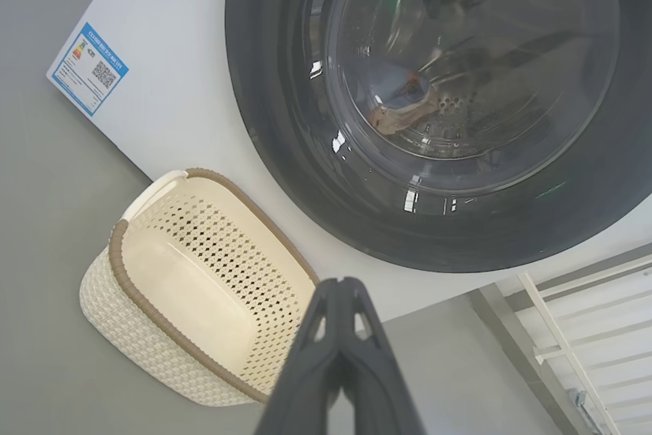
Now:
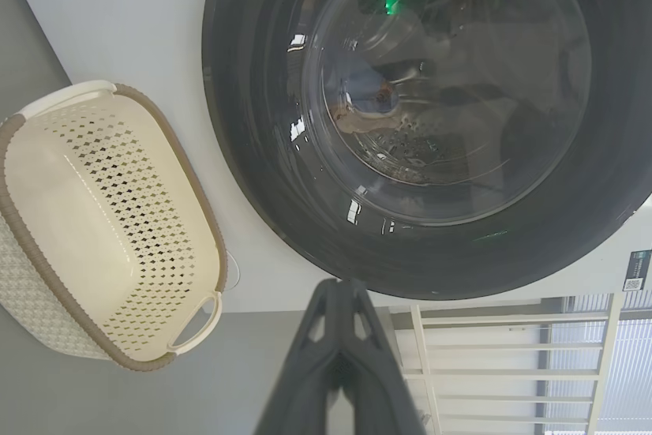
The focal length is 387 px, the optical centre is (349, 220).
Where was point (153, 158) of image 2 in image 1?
[235, 220]
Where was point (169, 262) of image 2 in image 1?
[276, 305]
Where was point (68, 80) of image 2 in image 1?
[147, 178]
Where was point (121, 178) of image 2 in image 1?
[217, 247]
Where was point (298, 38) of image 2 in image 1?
[316, 65]
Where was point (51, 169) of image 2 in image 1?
[160, 256]
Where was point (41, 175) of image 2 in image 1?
[154, 264]
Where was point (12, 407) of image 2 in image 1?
out of view
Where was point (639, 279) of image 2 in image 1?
out of view
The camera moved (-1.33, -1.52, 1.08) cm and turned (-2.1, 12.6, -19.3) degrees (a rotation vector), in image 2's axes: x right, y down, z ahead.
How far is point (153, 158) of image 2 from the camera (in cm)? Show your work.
In image 1: (235, 220)
Lens distortion: small
Corrected for the turn = (235, 220) rotated by (2.1, -12.6, 19.3) degrees = (145, 149)
Disparity in y = 149 - 158 = -9 px, too small to triangulate
Estimated depth ≈ 48.5 cm
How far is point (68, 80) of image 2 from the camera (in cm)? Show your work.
In image 1: (147, 178)
Lens distortion: too large to triangulate
Estimated depth ≈ 47.9 cm
